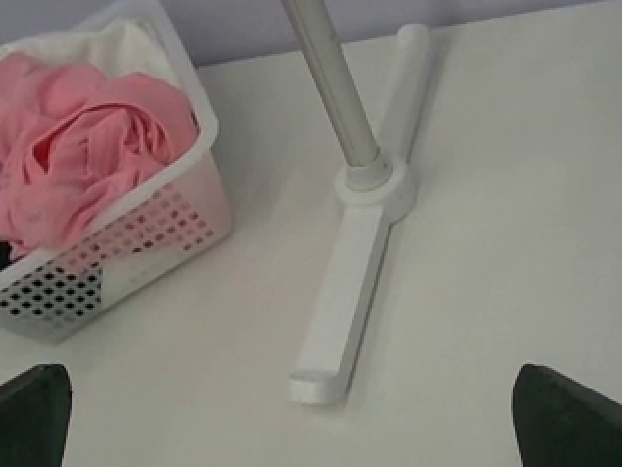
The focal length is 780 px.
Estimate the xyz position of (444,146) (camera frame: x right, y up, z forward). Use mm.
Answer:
(102, 66, 603)

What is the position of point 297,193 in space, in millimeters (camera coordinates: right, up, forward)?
(-12, 32, 643)

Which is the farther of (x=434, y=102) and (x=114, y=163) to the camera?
(x=434, y=102)

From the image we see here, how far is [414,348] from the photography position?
19.10 inches

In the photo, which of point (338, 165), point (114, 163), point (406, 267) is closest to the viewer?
point (406, 267)

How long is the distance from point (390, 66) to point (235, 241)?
0.216 m

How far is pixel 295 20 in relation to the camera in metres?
0.484

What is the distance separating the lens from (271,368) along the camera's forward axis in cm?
52.6

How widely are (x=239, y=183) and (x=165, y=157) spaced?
0.108 metres

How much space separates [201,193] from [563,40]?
1.014 ft

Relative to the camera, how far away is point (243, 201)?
2.186 feet

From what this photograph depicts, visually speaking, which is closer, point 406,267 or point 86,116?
point 406,267

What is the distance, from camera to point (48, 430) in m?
0.134

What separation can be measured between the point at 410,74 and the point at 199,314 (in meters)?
0.260

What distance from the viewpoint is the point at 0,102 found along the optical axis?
64.3cm

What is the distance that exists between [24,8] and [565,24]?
60.0cm

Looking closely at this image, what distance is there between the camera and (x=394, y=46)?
72.4 centimetres

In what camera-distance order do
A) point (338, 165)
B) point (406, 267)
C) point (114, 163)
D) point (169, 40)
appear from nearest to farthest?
point (406, 267) < point (114, 163) < point (338, 165) < point (169, 40)

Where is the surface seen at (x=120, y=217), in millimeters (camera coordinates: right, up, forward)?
(-134, 11, 546)

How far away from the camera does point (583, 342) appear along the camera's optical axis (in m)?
0.439

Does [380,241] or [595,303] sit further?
[380,241]

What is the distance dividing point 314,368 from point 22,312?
257 mm

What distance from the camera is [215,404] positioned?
0.525 m
